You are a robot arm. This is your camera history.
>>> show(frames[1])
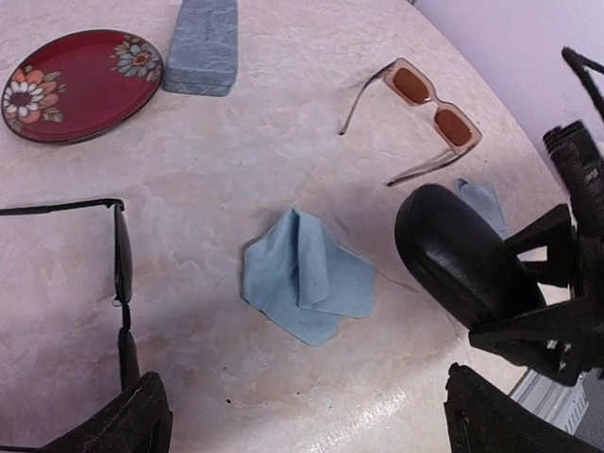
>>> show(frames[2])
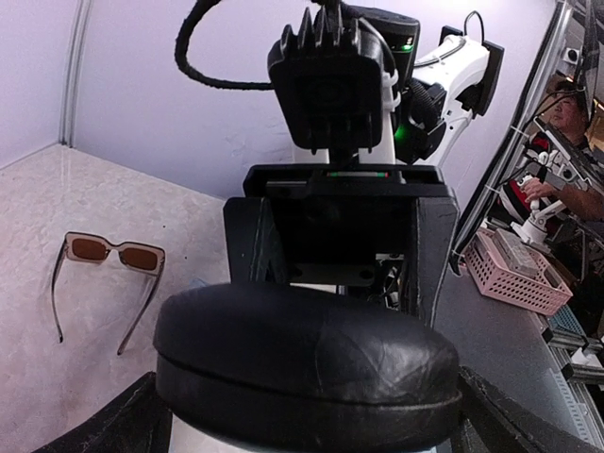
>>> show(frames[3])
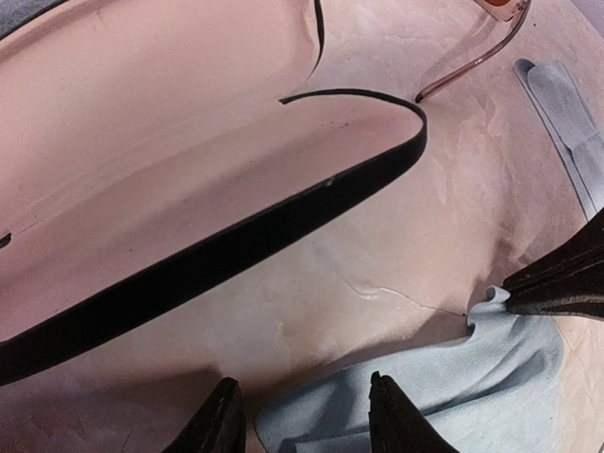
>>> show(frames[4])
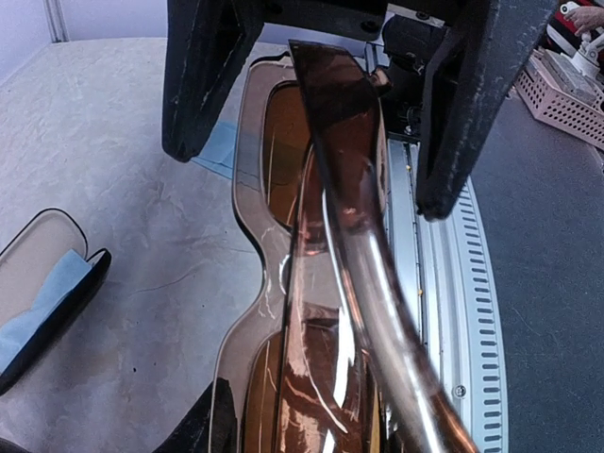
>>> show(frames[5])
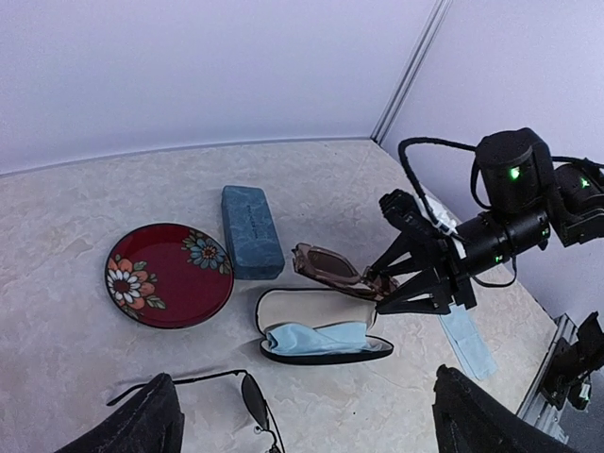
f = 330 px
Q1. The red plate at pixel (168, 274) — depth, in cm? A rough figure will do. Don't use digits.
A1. Thirty-nine centimetres

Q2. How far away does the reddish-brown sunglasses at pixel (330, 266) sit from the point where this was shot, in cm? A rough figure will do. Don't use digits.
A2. Thirty-two centimetres

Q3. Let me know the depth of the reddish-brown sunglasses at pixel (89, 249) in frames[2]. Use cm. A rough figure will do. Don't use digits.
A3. Thirty-eight centimetres

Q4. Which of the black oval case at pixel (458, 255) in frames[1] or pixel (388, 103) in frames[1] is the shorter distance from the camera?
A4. The black oval case at pixel (458, 255) in frames[1]

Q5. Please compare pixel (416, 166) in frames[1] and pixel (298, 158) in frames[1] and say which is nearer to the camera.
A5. Pixel (298, 158) in frames[1]

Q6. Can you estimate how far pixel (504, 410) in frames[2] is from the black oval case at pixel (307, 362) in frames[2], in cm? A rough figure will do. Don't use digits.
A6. Five centimetres

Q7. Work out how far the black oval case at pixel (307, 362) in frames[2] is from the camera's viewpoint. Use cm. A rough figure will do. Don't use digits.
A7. Six centimetres

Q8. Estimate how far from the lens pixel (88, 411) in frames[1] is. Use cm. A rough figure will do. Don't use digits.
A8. Fifteen centimetres

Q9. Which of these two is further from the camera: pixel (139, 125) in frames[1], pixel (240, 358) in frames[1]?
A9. Pixel (139, 125) in frames[1]

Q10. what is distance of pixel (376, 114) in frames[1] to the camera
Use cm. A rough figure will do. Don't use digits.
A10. Thirty-six centimetres

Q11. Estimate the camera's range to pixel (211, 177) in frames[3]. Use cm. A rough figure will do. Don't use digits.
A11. Eleven centimetres

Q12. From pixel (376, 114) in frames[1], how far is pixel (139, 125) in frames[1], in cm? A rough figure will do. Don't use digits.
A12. Twenty-five centimetres

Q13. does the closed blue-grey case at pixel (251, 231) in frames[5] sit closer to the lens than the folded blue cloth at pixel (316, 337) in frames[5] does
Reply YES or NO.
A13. NO

